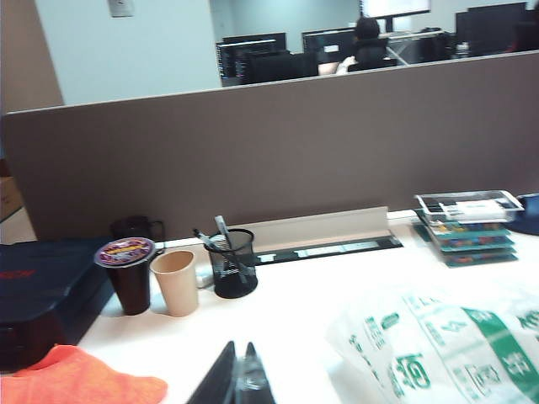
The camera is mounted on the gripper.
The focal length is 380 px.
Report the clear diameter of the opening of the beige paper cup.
~64 mm

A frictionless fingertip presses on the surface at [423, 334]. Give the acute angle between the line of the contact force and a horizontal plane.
~69°

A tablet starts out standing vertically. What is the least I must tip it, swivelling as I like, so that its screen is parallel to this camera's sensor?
~21°

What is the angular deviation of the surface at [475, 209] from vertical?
~84°

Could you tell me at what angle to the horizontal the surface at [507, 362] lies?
~43°

